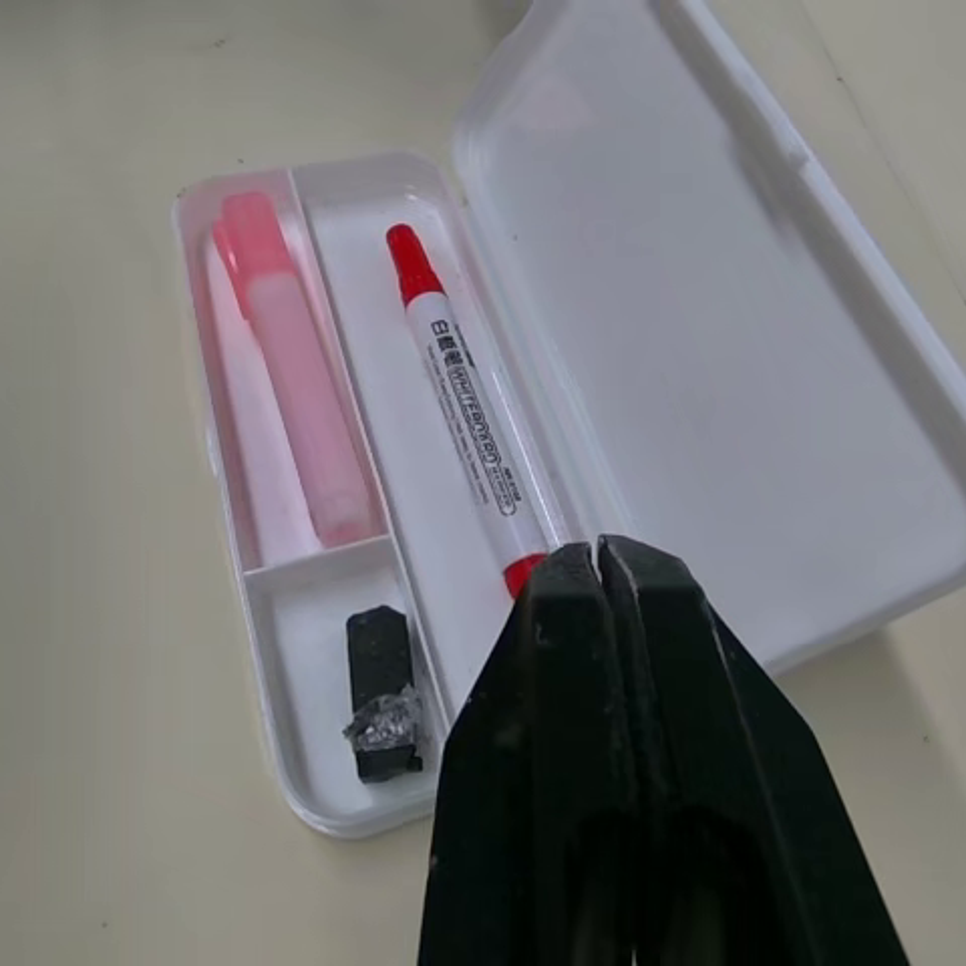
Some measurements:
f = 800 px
width (the pink highlighter) ... 1.7cm
the pink highlighter at <252, 250> ↔ the lid at <747, 397> distance ... 15.1cm
range to the lid ... 18.0cm
